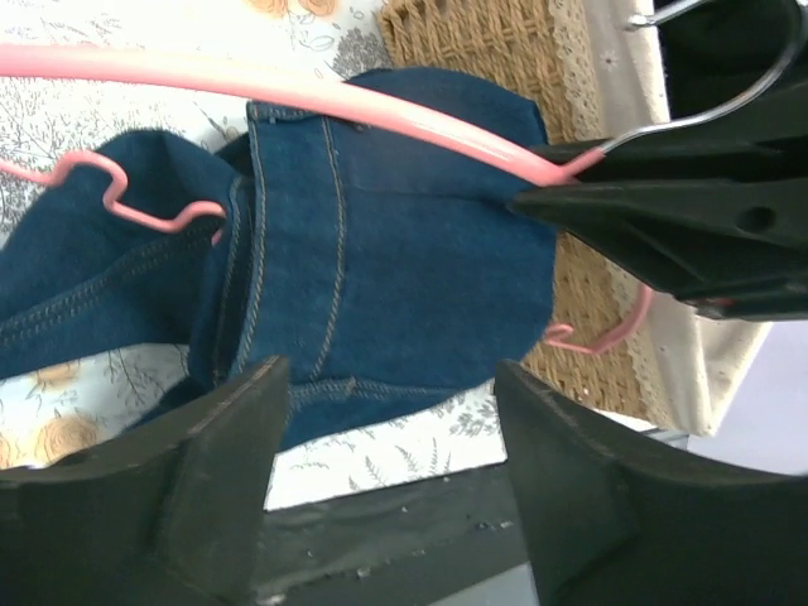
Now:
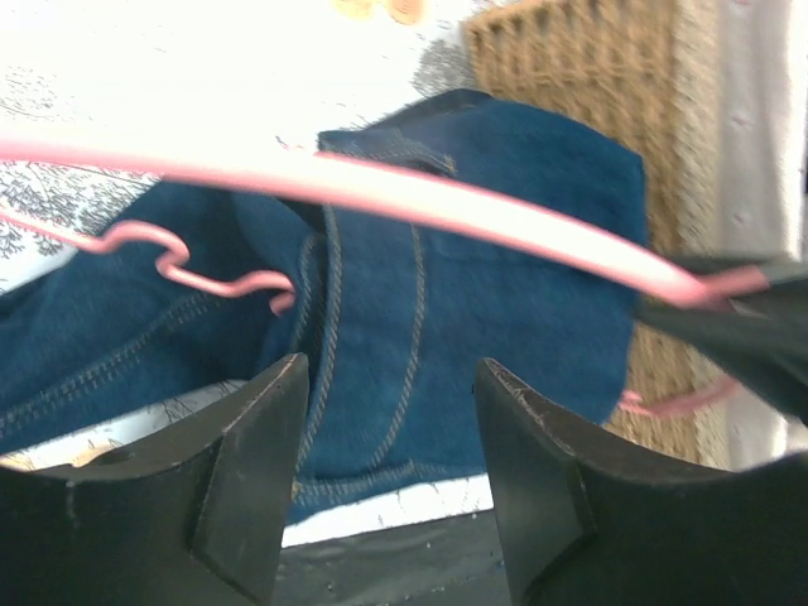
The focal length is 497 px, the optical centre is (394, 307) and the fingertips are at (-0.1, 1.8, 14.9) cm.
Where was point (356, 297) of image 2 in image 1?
[280, 217]
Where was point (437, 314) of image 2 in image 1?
[357, 235]
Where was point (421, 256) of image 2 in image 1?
[340, 189]
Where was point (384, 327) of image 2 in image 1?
[309, 243]
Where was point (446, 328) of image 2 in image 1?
[367, 247]
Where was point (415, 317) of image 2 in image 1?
[339, 237]
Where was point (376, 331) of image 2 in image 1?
[302, 246]
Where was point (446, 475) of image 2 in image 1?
[389, 396]
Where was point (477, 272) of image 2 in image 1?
[394, 202]
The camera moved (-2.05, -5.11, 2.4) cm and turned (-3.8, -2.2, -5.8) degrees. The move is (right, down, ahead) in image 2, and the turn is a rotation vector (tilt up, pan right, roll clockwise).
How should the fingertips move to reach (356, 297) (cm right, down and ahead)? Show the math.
In image 1: (280, 217)
Lens distortion: small
With the camera's turn undone = (280, 217) rotated by (3.8, 2.2, 5.8) degrees = (310, 173)
Shift in y = 173 - 297 = -124 px
Pixels from centre = 173 - 307 = -134 px
Depth = (focal length · move down - pixels from centre · move ahead) / shift = (497 · (-5.11) - (-134) · 2.4) / (-124) = (-2539.67 - (-321.6)) / (-124) = -2218.07 / (-124) = 17.9 cm
Right of the camera = (x - centre x) · depth / focal length = (356 - 394) · 17.9 / 497 = -1.4 cm
Down from the camera = (y - centre y) · depth / focal length = (297 - 307) · 17.9 / 497 = -0.4 cm
Offset = (right, down, depth) - fingertips = (-1.4, -0.4, 17.9) - (-0.1, 1.8, 14.9) = (-1.3, -2.2, 3.0) cm
Is that point where the fingertips would close? no
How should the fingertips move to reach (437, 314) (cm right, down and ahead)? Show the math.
In image 1: (357, 235)
Lens distortion: small
With the camera's turn undone = (357, 235) rotated by (3.8, 2.2, 5.8) degrees = (385, 199)
Shift in y = 199 - 314 = -115 px
Pixels from centre = 199 - 307 = -108 px
Depth = (focal length · move down - pixels from centre · move ahead) / shift = (497 · (-5.11) - (-108) · 2.4) / (-115) = (-2539.67 - (-259.2)) / (-115) = -2280.47 / (-115) = 19.8 cm
Right of the camera = (x - centre x) · depth / focal length = (437 - 394) · 19.8 / 497 = 1.7 cm
Down from the camera = (y - centre y) · depth / focal length = (314 - 307) · 19.8 / 497 = 0.3 cm
Offset = (right, down, depth) - fingertips = (1.7, 0.3, 19.8) - (-0.1, 1.8, 14.9) = (1.8, -1.5, 4.9) cm
Is that point where the fingertips would close? no
